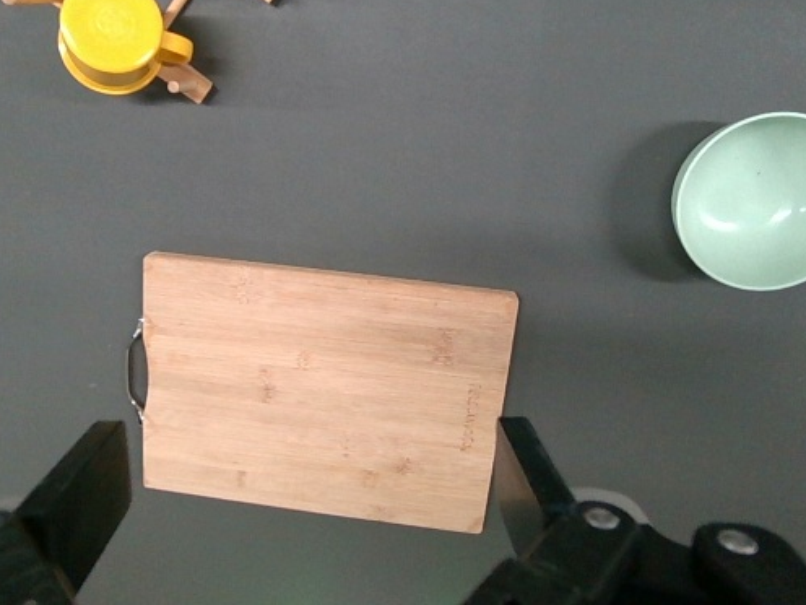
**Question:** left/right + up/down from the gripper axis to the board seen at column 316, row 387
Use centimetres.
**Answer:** 3 left, then 12 down

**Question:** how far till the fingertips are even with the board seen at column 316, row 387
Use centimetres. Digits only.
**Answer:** 40

